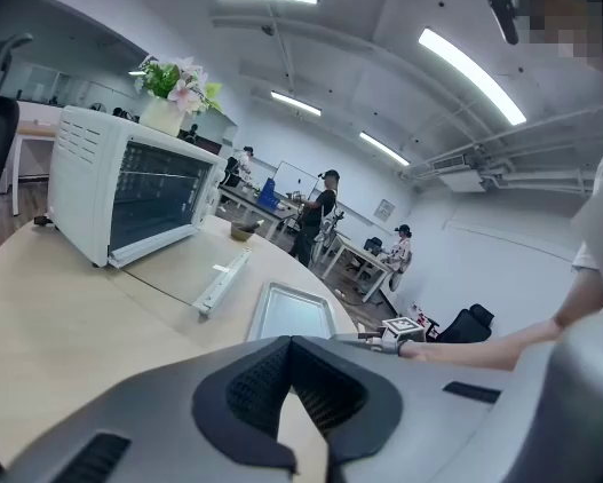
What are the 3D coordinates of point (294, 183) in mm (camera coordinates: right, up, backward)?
(-179, 1609, -4685)

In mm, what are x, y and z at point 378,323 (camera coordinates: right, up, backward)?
(1279, -1324, -2542)

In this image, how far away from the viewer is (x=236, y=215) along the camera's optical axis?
11.218ft

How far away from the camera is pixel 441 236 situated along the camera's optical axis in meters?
3.122

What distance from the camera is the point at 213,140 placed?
14.527 ft

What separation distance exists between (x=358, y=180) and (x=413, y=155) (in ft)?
5.161

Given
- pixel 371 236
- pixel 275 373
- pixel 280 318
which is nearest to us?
pixel 275 373

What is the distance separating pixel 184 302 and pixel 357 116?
456.6cm

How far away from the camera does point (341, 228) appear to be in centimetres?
492.3

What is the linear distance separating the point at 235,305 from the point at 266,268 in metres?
0.253

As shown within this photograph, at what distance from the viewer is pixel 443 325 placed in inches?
81.60

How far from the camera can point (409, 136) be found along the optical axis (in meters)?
3.127

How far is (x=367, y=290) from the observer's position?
338.1cm

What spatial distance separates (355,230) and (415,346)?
16.047 feet

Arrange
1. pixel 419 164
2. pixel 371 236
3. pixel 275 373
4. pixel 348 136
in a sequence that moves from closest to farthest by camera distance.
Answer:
pixel 275 373, pixel 419 164, pixel 348 136, pixel 371 236

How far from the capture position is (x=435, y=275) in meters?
2.790

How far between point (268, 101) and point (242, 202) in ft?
13.985

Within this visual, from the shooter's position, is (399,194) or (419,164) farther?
(399,194)

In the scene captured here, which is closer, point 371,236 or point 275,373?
point 275,373

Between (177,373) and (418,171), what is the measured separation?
16.964ft

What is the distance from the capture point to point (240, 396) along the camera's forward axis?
54mm

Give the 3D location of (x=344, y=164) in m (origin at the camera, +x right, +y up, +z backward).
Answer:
(1.221, 2.159, -4.592)

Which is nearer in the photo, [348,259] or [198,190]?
[198,190]
